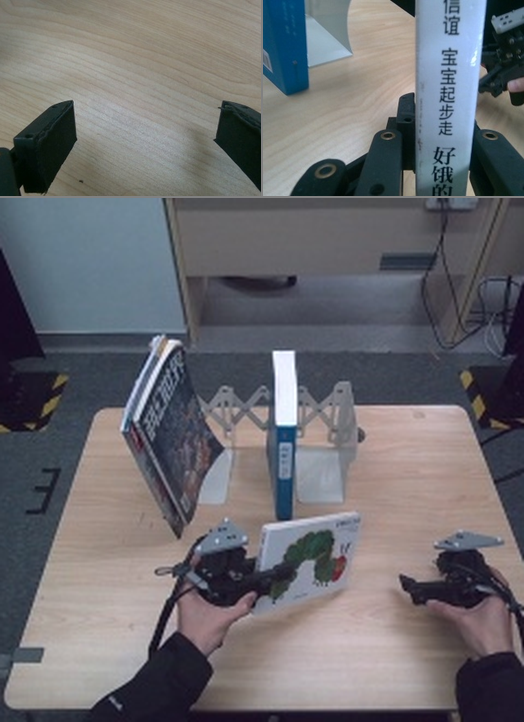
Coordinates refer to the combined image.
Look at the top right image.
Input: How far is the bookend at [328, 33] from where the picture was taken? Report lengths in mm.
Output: ~333 mm
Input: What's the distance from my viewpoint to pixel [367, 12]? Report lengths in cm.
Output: ~44.9 cm
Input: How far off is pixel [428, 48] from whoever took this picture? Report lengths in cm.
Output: ~5.4 cm
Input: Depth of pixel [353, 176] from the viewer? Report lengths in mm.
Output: ~67 mm
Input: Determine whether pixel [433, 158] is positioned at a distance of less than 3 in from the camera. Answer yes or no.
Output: yes
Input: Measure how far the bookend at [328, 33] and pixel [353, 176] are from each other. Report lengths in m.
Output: ~0.321 m
